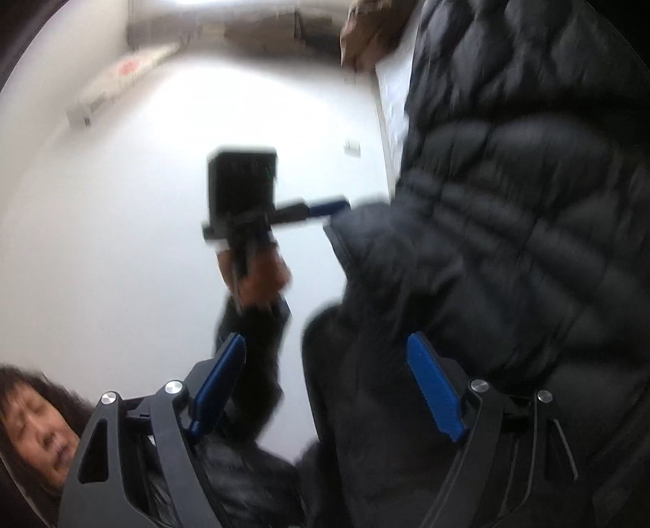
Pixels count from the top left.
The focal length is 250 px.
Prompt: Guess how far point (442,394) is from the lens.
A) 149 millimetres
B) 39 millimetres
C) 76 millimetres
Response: C

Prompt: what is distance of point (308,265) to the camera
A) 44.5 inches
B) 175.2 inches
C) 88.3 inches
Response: A

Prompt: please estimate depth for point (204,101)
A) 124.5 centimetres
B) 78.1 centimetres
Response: A

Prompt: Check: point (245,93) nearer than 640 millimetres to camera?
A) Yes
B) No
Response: B

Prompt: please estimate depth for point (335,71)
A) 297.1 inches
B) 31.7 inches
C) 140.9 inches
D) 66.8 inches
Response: D

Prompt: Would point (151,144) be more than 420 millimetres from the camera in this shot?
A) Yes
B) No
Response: A

